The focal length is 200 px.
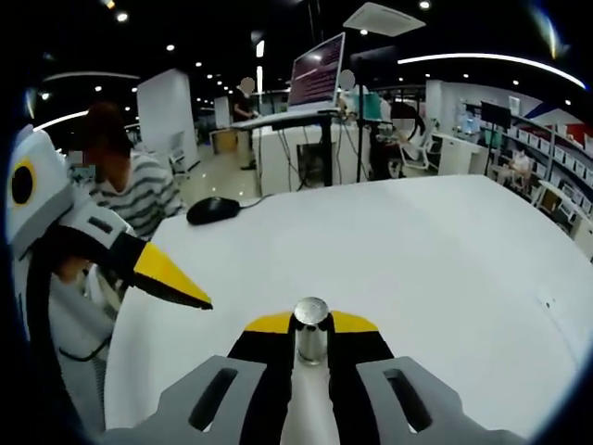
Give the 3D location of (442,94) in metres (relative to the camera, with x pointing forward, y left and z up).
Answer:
(3.370, -3.614, 3.517)

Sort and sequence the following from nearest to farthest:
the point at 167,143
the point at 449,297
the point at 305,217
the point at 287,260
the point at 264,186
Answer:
the point at 449,297 → the point at 287,260 → the point at 305,217 → the point at 264,186 → the point at 167,143

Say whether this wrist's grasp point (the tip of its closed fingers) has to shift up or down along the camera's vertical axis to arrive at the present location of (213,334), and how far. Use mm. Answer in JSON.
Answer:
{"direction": "down", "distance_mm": 43}

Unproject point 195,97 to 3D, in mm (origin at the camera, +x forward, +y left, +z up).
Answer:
(3521, 2758, 3190)

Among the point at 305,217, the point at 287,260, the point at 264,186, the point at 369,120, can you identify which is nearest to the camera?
the point at 287,260

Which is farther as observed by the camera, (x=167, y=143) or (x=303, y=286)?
(x=167, y=143)

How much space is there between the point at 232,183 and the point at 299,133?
5.013 ft

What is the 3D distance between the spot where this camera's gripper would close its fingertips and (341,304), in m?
0.070

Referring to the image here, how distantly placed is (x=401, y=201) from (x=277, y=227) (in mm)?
257

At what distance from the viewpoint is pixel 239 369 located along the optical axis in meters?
0.050

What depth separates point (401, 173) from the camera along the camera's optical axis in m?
2.004

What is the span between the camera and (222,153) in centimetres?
459.4

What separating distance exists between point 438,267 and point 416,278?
0.044 metres

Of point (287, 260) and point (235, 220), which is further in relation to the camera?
point (235, 220)

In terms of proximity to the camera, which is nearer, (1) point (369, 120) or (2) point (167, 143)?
(1) point (369, 120)

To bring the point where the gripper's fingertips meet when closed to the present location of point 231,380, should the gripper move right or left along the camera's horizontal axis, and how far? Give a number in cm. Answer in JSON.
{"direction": "left", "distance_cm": 3.0}

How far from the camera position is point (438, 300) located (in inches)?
6.70

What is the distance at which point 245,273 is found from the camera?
227 mm

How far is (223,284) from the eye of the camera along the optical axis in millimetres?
213

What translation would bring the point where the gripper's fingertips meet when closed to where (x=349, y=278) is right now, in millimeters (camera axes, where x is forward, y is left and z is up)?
(89, -45, 3)

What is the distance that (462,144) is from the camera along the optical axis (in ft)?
6.976

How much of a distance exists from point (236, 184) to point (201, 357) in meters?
2.867

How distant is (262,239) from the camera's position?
0.941 feet

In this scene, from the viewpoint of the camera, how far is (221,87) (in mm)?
3908

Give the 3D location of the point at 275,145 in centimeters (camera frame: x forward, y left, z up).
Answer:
(176.1, 29.4, 78.1)

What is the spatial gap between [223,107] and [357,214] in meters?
5.497

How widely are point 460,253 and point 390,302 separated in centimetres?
15.7
